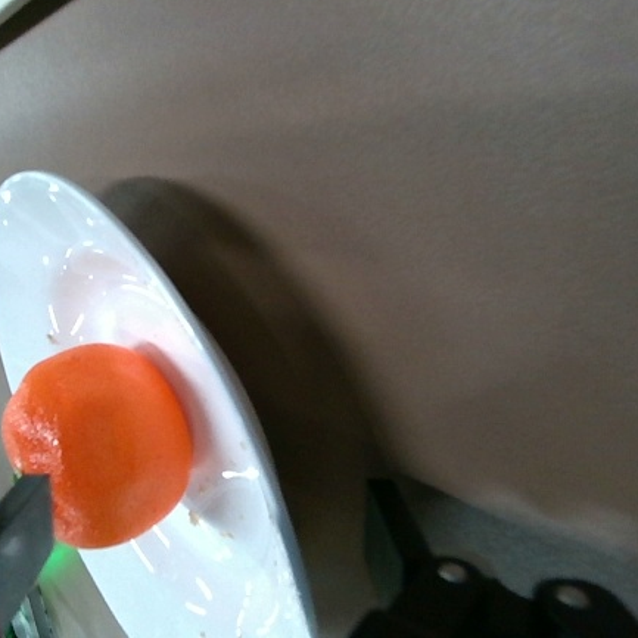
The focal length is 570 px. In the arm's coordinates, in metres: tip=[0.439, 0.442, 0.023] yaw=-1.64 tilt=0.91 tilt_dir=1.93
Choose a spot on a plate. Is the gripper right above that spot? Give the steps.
Plate: pixel (214, 570)
Spot straight below the gripper: (251, 469)
Error right in the picture ≈ -0.022 m
Error up in the picture ≈ -0.068 m
Picture right, in the arm's axes = (cos(yaw), sin(yaw)) = (cos(-1.64), sin(-1.64)) = (-0.069, -0.998)
Picture up, in the arm's axes = (-sin(yaw), cos(yaw)) = (0.998, -0.069)
Move = error right × picture right + error up × picture up = -0.022 × (-0.069, -0.998) + (-0.068) × (0.998, -0.069) = (-0.066, 0.027) m
Goal = tip + move = (0.439, 0.442) + (-0.066, 0.027) = (0.373, 0.469) m
Distance to move = √((-0.066)² + 0.027²) = 0.071 m
Lined up (within 0.02 m)? 0.071 ≥ 0.02, so no
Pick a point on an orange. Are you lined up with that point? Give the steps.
Orange: pixel (93, 417)
Spot straight below the gripper: (251, 469)
Error right in the picture ≈ -0.046 m
Error up in the picture ≈ 0.007 m
Picture right, in the arm's axes = (cos(yaw), sin(yaw)) = (cos(-1.64), sin(-1.64)) = (-0.069, -0.998)
Picture up, in the arm's axes = (-sin(yaw), cos(yaw)) = (0.998, -0.069)
Move = error right × picture right + error up × picture up = -0.046 × (-0.069, -0.998) + 0.007 × (0.998, -0.069) = (0.010, 0.045) m
Goal = tip + move = (0.439, 0.442) + (0.010, 0.045) = (0.449, 0.487) m
Distance to move = √(0.010² + 0.045²) = 0.046 m
Lined up (within 0.02 m)? 0.046 ≥ 0.02, so no
